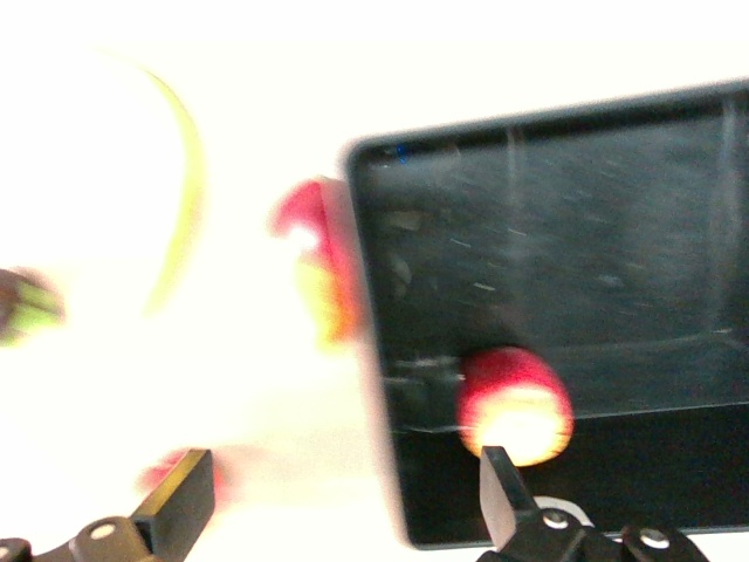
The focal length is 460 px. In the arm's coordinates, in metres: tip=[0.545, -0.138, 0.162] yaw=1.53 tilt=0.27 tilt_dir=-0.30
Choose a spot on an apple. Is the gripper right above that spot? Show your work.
Apple: at (513, 398)
Going straight down, the gripper lands at: (379, 292)
Offset right in the image ≈ 0.087 m
Offset up in the image ≈ -0.051 m
Image right, in the arm's axes = (cos(yaw), sin(yaw)) = (cos(1.53), sin(1.53)) = (0.041, 0.999)
Image up, in the arm's axes = (-sin(yaw), cos(yaw)) = (-0.999, 0.041)
Move = offset right × image right + offset up × image up = 0.087 × (0.041, 0.999) + (-0.051) × (-0.999, 0.041) = (0.055, 0.085) m
New position = tip + move = (0.545, -0.138) + (0.055, 0.085) = (0.600, -0.053) m
Length of the move = √(0.055² + 0.085²) = 0.101 m
Lined up (within 0.02 m)? 0.101 ≥ 0.02, so no
